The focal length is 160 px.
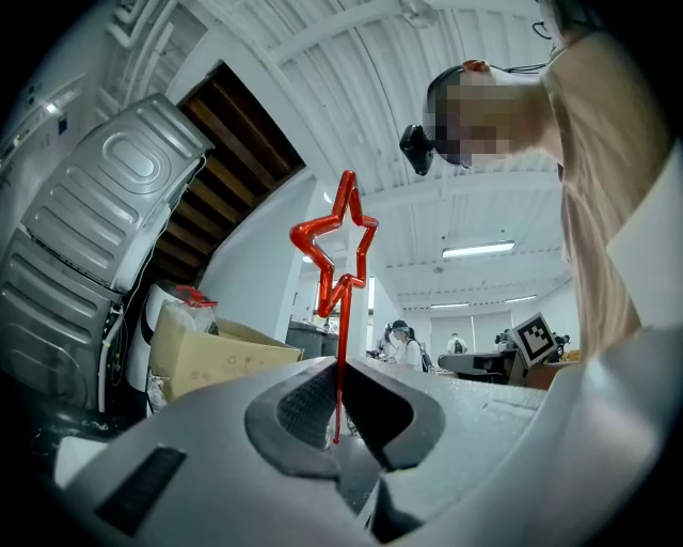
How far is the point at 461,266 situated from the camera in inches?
114.25

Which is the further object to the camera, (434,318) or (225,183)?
(434,318)

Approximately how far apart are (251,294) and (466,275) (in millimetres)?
4294

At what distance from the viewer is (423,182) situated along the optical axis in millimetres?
1599

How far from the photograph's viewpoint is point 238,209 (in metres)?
1.575

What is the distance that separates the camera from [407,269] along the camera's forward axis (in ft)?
10.903

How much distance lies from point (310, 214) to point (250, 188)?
0.848m

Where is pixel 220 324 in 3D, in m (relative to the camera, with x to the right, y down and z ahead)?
(-0.755, 0.312, 0.851)

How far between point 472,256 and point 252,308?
3.745 meters

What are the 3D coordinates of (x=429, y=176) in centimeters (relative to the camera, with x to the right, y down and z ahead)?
(100.2, -110.7, 152.9)

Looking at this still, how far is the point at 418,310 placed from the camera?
196.98 inches

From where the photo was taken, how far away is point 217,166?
1.145m

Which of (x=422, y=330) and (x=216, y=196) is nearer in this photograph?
(x=216, y=196)

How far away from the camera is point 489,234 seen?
2.067m

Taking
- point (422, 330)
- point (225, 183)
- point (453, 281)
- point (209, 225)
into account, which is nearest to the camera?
point (225, 183)

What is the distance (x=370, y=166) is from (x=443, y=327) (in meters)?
5.439

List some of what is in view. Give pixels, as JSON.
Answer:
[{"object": "star stick", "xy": [339, 251]}]

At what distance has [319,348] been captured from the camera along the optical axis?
4.772ft
